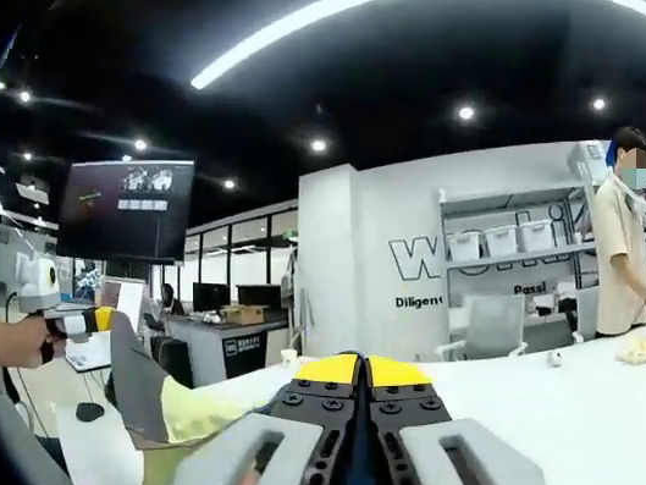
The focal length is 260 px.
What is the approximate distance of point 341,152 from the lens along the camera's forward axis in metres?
3.27

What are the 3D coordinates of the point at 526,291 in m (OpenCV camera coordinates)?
(2.043, 0.516, 1.987)

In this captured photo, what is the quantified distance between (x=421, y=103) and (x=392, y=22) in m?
1.06

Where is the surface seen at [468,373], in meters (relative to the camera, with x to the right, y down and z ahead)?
(0.514, 0.486, 0.746)

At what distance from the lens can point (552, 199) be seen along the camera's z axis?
1840 millimetres

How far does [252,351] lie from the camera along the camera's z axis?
96.96 inches

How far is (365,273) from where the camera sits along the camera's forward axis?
2926 mm

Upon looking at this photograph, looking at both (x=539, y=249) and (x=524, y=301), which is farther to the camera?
(x=539, y=249)

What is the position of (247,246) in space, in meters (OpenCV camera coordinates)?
(-1.376, 0.069, 4.551)

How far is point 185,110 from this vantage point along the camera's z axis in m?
2.21

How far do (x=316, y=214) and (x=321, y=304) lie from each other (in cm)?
105.7

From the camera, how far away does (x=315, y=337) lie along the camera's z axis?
2.80 metres

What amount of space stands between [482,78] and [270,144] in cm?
255.1

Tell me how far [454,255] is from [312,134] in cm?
209.4

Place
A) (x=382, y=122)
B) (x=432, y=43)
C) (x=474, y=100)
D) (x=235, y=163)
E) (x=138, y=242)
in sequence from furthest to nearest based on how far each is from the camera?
1. (x=235, y=163)
2. (x=382, y=122)
3. (x=474, y=100)
4. (x=432, y=43)
5. (x=138, y=242)

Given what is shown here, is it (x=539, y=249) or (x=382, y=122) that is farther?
(x=382, y=122)

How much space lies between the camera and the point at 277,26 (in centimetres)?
117.1

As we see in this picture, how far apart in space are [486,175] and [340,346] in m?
2.52

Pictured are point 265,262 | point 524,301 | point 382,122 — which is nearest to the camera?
point 524,301

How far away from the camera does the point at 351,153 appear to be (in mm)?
3301

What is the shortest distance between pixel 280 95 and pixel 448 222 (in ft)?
7.22

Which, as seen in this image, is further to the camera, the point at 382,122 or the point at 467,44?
the point at 382,122

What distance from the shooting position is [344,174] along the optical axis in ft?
9.80
